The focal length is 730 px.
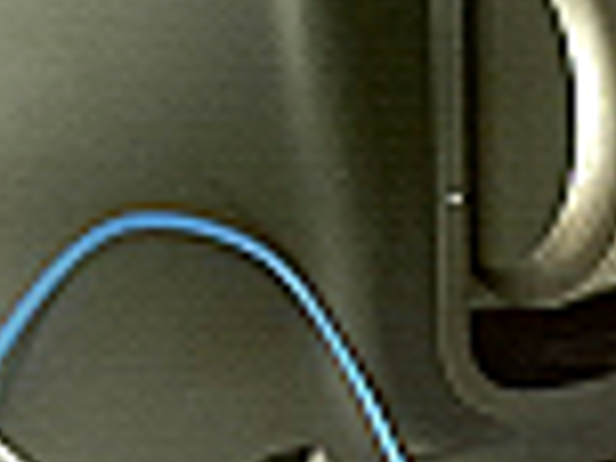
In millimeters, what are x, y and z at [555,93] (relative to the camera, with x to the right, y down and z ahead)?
(64, -36, 182)

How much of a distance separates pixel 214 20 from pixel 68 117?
0.166 feet

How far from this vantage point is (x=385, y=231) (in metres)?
0.233

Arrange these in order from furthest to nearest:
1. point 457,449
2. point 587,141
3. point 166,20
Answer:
point 457,449
point 166,20
point 587,141

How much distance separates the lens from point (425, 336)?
0.793 feet

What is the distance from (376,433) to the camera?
0.252m

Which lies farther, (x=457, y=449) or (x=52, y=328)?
(x=457, y=449)

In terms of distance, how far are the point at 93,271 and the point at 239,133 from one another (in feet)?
0.190

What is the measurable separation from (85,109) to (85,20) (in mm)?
25

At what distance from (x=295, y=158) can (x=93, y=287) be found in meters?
0.070

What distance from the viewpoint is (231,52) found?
0.732 feet

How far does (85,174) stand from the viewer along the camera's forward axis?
213mm

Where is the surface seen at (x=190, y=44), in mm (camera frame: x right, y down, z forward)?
(-34, -55, 219)

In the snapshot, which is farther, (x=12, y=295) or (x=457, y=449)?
(x=457, y=449)

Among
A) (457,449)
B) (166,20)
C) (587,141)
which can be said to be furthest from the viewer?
(457,449)

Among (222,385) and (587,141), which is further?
(222,385)

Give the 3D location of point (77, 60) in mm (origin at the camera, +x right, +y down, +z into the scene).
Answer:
(-64, -48, 211)

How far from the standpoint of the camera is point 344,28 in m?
0.223

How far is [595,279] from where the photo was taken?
0.192 metres

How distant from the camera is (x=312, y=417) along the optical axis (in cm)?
24.4

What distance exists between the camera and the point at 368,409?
0.247m

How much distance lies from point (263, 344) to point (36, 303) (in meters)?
0.067

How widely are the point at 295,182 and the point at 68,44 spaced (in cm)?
7.6
